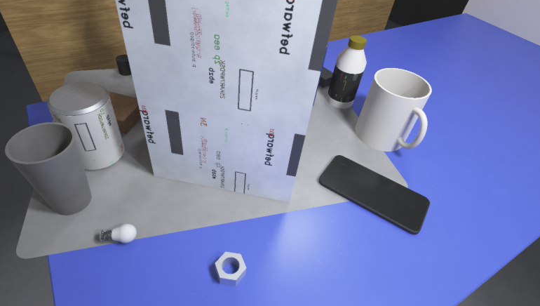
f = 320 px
- Between the mug at [393, 111] and the cup at [55, 172], which is nearer the lens?
- It looks like the cup is nearer.
- Where along the depth axis is the nut at [228, 260], counting from the camera?
- Somewhere near 38.9 cm.
- closer one? the spot at [47, 251] / the phone at [376, 194]
- Going with the spot at [47, 251].
- What is the distance between the camera and the spot at [148, 121]?
- It's roughly 40.4 cm from the lens.
- Let me know how far beyond the spot at [110, 139] the spot at [135, 100] sits along the viewing direction.
- Roughly 10.1 cm farther from the camera.
- What is the distance between the camera and the spot at [61, 129]?
- Roughly 38.6 cm.
